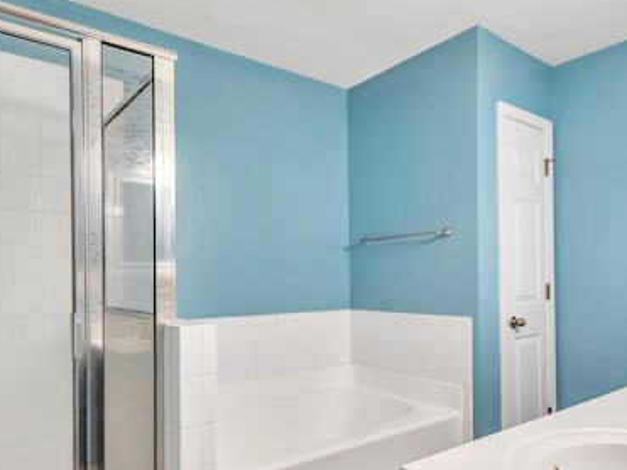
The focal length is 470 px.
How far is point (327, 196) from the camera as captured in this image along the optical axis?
2.97 metres

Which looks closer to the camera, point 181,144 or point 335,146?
point 181,144

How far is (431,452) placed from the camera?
83.2 inches

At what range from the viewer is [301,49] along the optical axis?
261 cm

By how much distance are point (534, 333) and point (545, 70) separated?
147 centimetres

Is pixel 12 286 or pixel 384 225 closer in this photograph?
pixel 12 286

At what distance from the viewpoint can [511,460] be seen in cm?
89

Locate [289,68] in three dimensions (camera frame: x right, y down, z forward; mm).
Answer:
(-143, -948, 2814)

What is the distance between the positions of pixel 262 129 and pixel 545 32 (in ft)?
4.91

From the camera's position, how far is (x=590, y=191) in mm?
2553

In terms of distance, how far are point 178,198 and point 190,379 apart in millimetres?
1185

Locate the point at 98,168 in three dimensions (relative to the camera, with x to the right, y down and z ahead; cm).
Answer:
(-63, -19, 139)

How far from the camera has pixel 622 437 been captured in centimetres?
104

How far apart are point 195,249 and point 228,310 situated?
38cm

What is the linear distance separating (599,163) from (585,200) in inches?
7.7

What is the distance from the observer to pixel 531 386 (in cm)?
248

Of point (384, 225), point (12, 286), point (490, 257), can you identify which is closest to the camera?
point (12, 286)

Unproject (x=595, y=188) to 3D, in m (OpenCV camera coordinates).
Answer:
(1.47, -0.23, 2.53)

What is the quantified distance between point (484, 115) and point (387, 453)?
1658 mm

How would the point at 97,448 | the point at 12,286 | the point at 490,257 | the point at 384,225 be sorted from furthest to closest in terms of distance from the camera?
the point at 384,225, the point at 490,257, the point at 12,286, the point at 97,448

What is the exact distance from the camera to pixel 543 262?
262 cm

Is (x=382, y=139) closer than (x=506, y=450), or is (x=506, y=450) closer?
(x=506, y=450)

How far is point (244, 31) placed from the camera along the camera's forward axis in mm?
2403
